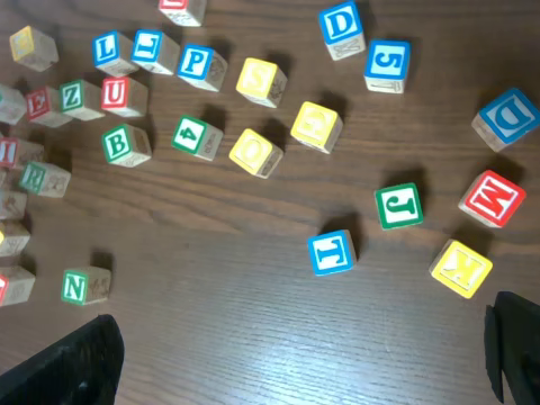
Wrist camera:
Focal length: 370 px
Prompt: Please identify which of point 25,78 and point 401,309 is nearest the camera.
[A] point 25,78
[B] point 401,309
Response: B

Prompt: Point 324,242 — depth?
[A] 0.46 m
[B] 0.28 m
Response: B

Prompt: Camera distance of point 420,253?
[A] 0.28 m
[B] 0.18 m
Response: A

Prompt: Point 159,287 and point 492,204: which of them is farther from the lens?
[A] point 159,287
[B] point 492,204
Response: A

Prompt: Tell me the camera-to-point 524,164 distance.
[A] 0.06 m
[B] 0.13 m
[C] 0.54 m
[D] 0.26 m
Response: D

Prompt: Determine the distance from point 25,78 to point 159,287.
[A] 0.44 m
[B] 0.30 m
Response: B

